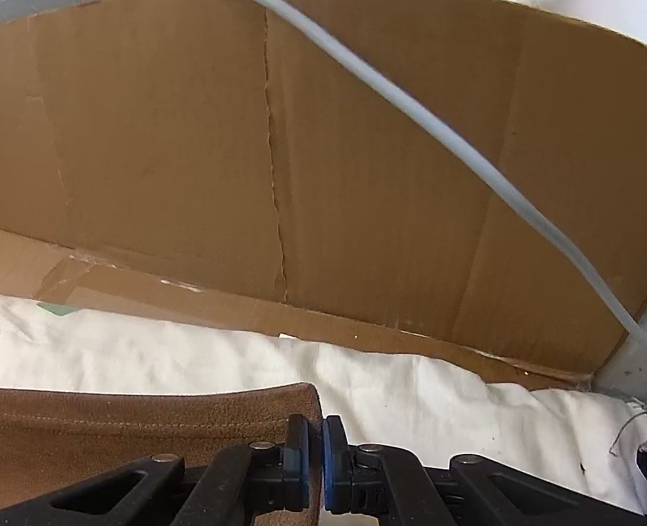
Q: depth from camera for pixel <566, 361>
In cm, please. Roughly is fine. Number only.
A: 25
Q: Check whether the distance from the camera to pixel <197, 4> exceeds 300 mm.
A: no
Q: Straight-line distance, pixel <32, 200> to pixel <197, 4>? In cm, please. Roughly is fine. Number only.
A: 25
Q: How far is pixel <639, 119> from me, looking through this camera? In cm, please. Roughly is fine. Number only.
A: 15
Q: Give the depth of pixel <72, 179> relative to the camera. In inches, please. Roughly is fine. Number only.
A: 12
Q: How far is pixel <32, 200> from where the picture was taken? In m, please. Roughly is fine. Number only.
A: 0.34
